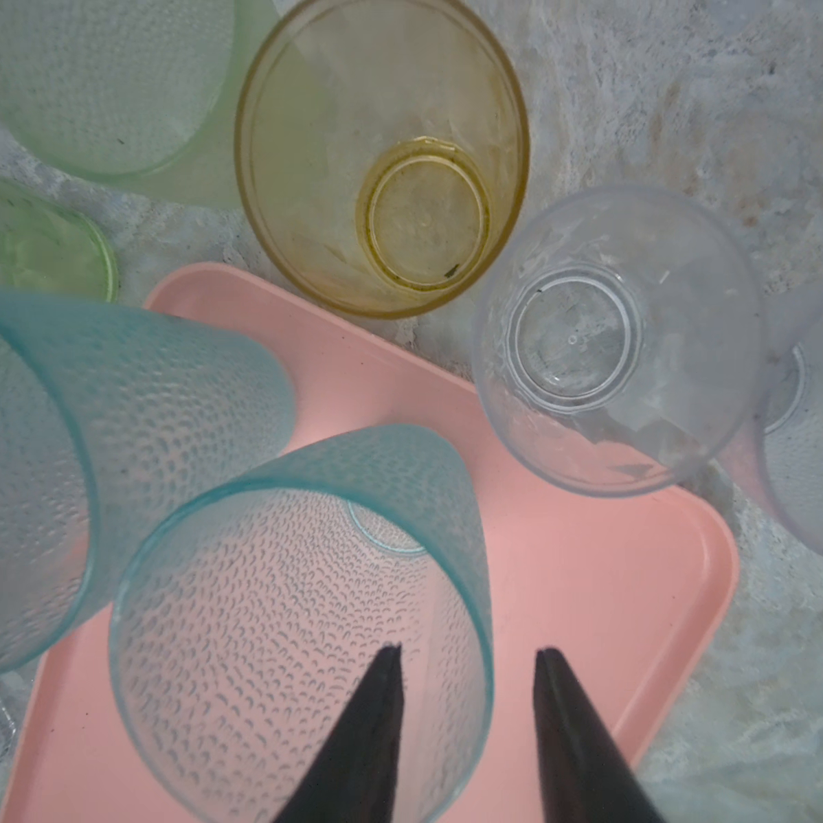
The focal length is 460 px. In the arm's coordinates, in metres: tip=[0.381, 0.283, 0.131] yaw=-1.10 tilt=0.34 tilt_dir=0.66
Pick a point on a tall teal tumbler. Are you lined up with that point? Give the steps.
Tall teal tumbler: pixel (143, 403)
Spot straight below the gripper: (464, 675)
Offset right in the image ≈ -0.072 m
Offset up in the image ≈ 0.050 m
Image right, in the arm's axes = (cos(yaw), sin(yaw)) = (cos(-1.10), sin(-1.10)) = (0.454, -0.891)
Image up, in the arm's axes = (-sin(yaw), cos(yaw)) = (0.891, 0.454)
Move = offset right * image right + offset up * image up = -0.072 * (0.454, -0.891) + 0.050 * (0.891, 0.454) = (0.012, 0.087) m
Target = tip + move = (0.381, 0.283) + (0.012, 0.087) = (0.393, 0.370) m
Length of the move = sqrt(0.012^2 + 0.087^2) = 0.088 m
Lined up (within 0.02 m)? 0.088 >= 0.02, so no
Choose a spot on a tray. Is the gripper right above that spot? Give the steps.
Tray: pixel (611, 575)
Spot straight below the gripper: (464, 675)
Offset right in the image ≈ 0.058 m
Offset up in the image ≈ -0.033 m, after correcting for the viewing angle (in raw pixels, the point is above the landing spot)
Image right, in the arm's axes = (cos(yaw), sin(yaw)) = (cos(-1.10), sin(-1.10)) = (0.454, -0.891)
Image up, in the arm's axes = (-sin(yaw), cos(yaw)) = (0.891, 0.454)
Move = offset right * image right + offset up * image up = 0.058 * (0.454, -0.891) + (-0.033) * (0.891, 0.454) = (-0.003, -0.067) m
Target = tip + move = (0.381, 0.283) + (-0.003, -0.067) = (0.378, 0.216) m
Length of the move = sqrt((-0.003)^2 + (-0.067)^2) = 0.067 m
Lined up (within 0.02 m)? 0.067 >= 0.02, so no
